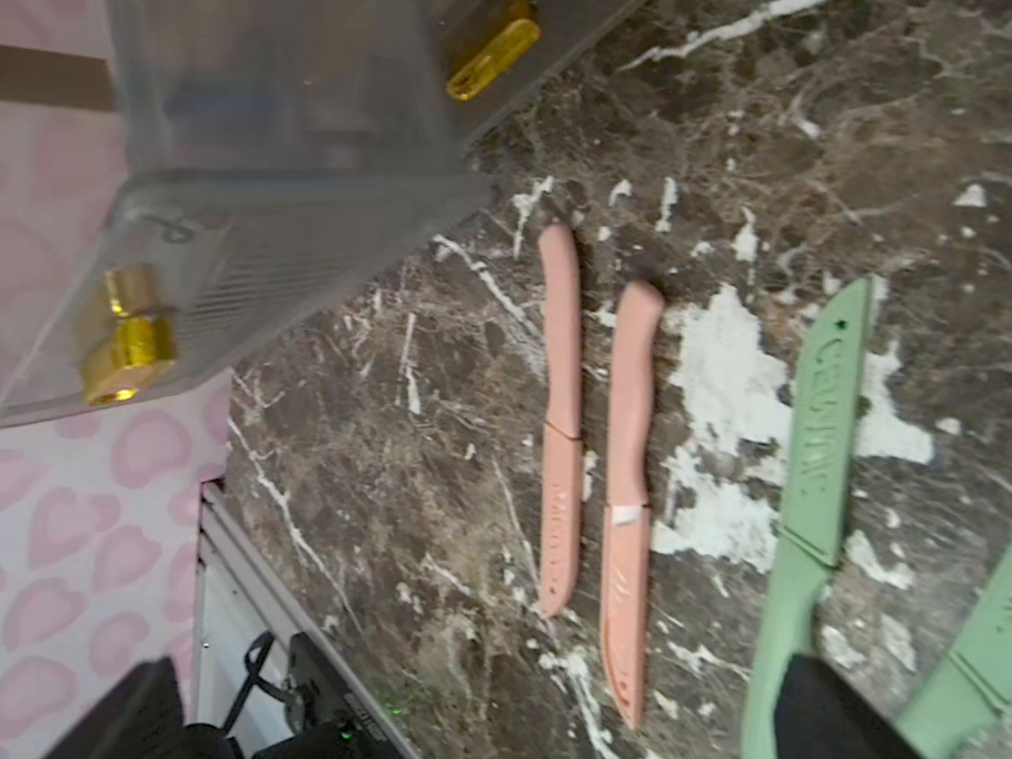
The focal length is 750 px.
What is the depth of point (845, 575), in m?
0.244
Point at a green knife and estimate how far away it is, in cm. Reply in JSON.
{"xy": [832, 354], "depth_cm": 24.2}
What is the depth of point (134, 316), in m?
0.150
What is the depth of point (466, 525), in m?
0.401
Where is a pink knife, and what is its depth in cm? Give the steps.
Location: (625, 553)
Endpoints: (617, 709), (639, 280)
Size in pixels = √((639 − 617)² + (709 − 280)²) = 430 px
Physical size ≈ 16.9 cm
Depth = focal length × physical size / size in pixels = 750 × 16.9 / 430 = 29.5 cm
